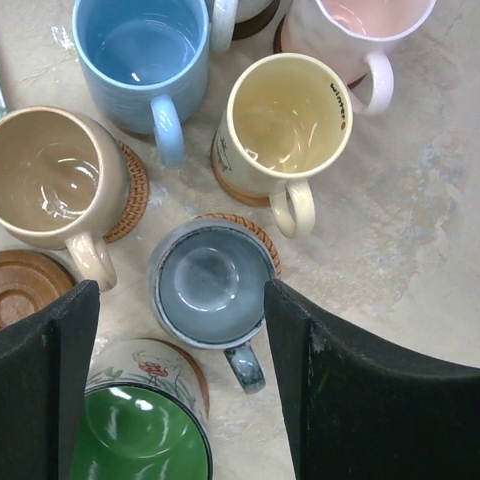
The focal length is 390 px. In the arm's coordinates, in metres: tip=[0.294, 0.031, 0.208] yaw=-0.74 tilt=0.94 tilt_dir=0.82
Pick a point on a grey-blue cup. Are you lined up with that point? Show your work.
Grey-blue cup: pixel (210, 270)
Spot straight below the gripper: (180, 273)
Offset right in the image: about 0.026 m
Offset up in the image: about 0.002 m
Image right, in the arm's axes = (cos(yaw), sin(yaw)) = (cos(-0.74), sin(-0.74)) = (0.738, -0.674)
Image up, in the arm's axes = (-sin(yaw), cos(yaw)) = (0.674, 0.738)
Move = offset right * image right + offset up * image up = 0.026 * (0.738, -0.674) + 0.002 * (0.674, 0.738) = (0.021, -0.016) m
New position = tip + move = (0.294, 0.031) + (0.021, -0.016) = (0.315, 0.015) m
Distance to move = sqrt(0.021^2 + (-0.016)^2) = 0.026 m
Lined up (within 0.02 m)? 0.026 >= 0.02, so no
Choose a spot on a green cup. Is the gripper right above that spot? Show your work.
Green cup: pixel (141, 430)
Spot straight below the gripper: (180, 273)
Offset right in the image: about -0.032 m
Offset up in the image: about -0.129 m
Image right, in the arm's axes = (cos(yaw), sin(yaw)) = (cos(-0.74), sin(-0.74)) = (0.738, -0.674)
Image up, in the arm's axes = (-sin(yaw), cos(yaw)) = (0.674, 0.738)
Move = offset right * image right + offset up * image up = -0.032 * (0.738, -0.674) + (-0.129) * (0.674, 0.738) = (-0.111, -0.074) m
New position = tip + move = (0.294, 0.031) + (-0.111, -0.074) = (0.183, -0.043) m
Distance to move = sqrt((-0.111)^2 + (-0.074)^2) = 0.133 m
Lined up (within 0.02 m)? 0.133 >= 0.02, so no
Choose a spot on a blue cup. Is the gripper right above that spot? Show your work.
Blue cup: pixel (143, 49)
Spot straight below the gripper: (180, 273)
Offset right in the image: about -0.031 m
Offset up in the image: about 0.191 m
Image right, in the arm's axes = (cos(yaw), sin(yaw)) = (cos(-0.74), sin(-0.74)) = (0.738, -0.674)
Image up, in the arm's axes = (-sin(yaw), cos(yaw)) = (0.674, 0.738)
Move = offset right * image right + offset up * image up = -0.031 * (0.738, -0.674) + 0.191 * (0.674, 0.738) = (0.106, 0.162) m
New position = tip + move = (0.294, 0.031) + (0.106, 0.162) = (0.400, 0.193) m
Distance to move = sqrt(0.106^2 + 0.162^2) = 0.194 m
Lined up (within 0.02 m)? 0.194 >= 0.02, so no
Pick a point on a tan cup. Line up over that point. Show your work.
Tan cup: pixel (52, 179)
Spot straight below the gripper: (180, 273)
Offset right in the image: about -0.108 m
Offset up in the image: about 0.079 m
Image right, in the arm's axes = (cos(yaw), sin(yaw)) = (cos(-0.74), sin(-0.74)) = (0.738, -0.674)
Image up, in the arm's axes = (-sin(yaw), cos(yaw)) = (0.674, 0.738)
Move = offset right * image right + offset up * image up = -0.108 * (0.738, -0.674) + 0.079 * (0.674, 0.738) = (-0.026, 0.131) m
New position = tip + move = (0.294, 0.031) + (-0.026, 0.131) = (0.268, 0.162) m
Distance to move = sqrt((-0.026)^2 + 0.131^2) = 0.134 m
Lined up to begin with (within 0.02 m)? 0.134 >= 0.02, so no
